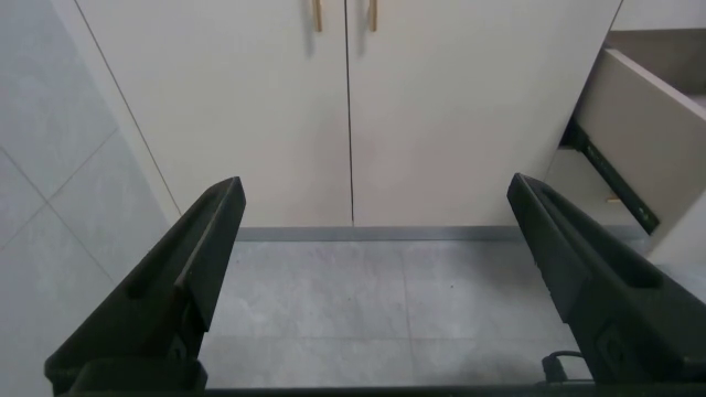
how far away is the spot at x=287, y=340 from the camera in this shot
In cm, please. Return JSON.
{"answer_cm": 79.4}

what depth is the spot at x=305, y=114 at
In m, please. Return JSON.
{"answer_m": 0.679}

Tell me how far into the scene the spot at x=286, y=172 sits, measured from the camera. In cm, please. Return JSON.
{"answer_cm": 77.7}

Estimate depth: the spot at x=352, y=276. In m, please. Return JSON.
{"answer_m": 0.913}

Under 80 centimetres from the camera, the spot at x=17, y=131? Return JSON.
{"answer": true}

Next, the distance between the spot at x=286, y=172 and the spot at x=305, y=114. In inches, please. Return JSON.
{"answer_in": 5.9}

